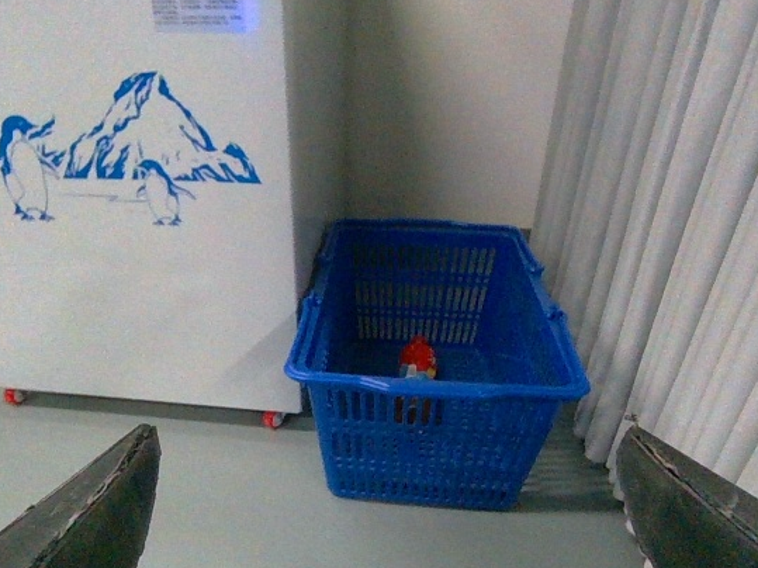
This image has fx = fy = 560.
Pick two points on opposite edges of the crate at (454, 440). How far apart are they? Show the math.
Physical size ≈ 33.2 cm
Edges: (291, 351), (584, 375)
Size in pixels = √((584 − 291)² + (375 − 351)²) = 294 px
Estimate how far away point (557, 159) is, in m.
1.00
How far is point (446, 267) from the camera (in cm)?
99.0
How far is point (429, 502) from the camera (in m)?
0.79
